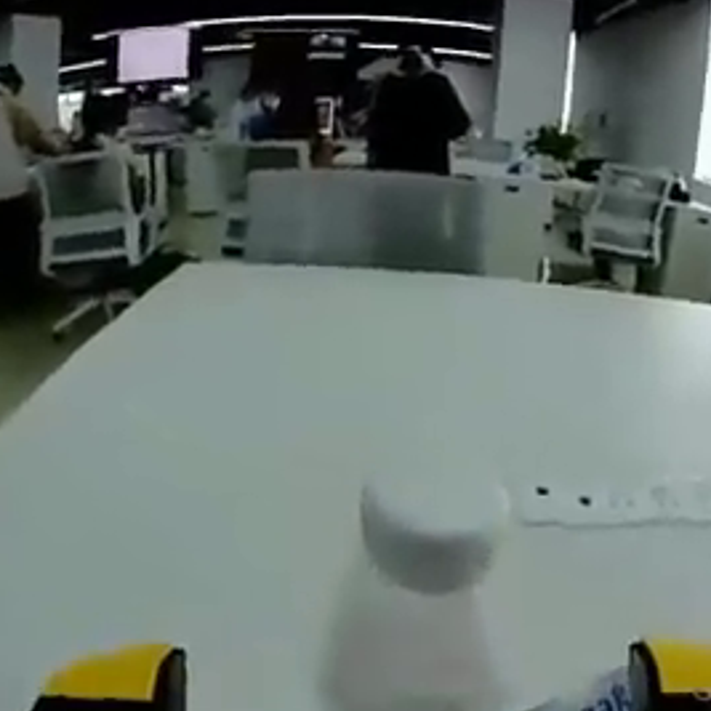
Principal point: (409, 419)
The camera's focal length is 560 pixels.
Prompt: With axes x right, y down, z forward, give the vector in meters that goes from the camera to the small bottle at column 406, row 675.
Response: (0.000, 0.064, 0.121)

